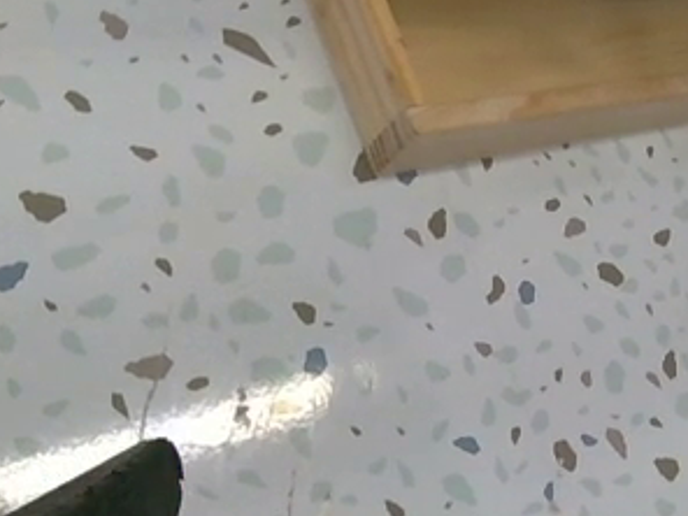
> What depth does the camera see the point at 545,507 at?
485 millimeters
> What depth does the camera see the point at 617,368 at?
543 millimeters
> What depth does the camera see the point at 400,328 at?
492 millimeters
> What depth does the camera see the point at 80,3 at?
489 millimeters
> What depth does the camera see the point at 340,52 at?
528 millimeters
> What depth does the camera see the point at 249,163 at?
494 millimeters
